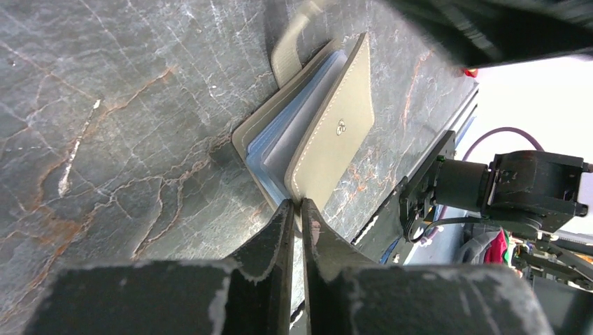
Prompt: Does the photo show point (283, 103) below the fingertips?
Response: No

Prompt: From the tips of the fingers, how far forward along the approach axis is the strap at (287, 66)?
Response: Around 0.068m

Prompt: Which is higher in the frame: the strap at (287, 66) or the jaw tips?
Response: The strap at (287, 66)

